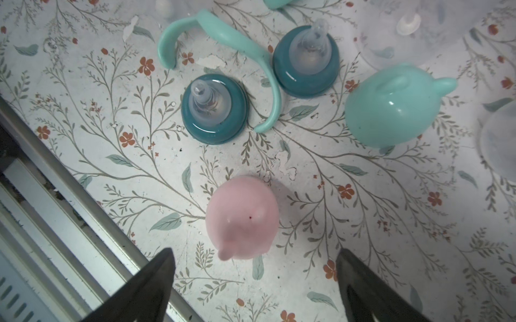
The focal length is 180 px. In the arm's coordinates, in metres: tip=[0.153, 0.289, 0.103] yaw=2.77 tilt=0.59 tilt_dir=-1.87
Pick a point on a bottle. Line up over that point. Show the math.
Bottle: at (305, 59)
Going straight down, the gripper lands at: (259, 237)
Offset right in the picture ≈ 0.042 m
Offset up in the picture ≈ 0.144 m
Picture right, in the arm's axes = (cos(yaw), sin(yaw)) = (cos(2.77), sin(2.77)) = (-0.932, 0.363)
Picture up, in the arm's axes = (-sin(yaw), cos(yaw)) = (-0.363, -0.932)
Move = offset right * picture right + offset up * picture up = 0.042 * (-0.932, 0.363) + 0.144 * (-0.363, -0.932) = (-0.091, -0.119) m
New position = tip + move = (0.153, 0.289) + (-0.091, -0.119) = (0.062, 0.170) m
Distance to move = sqrt((-0.091)^2 + (-0.119)^2) = 0.150 m
Lined up to begin with (within 0.02 m)? 0.150 >= 0.02, so no
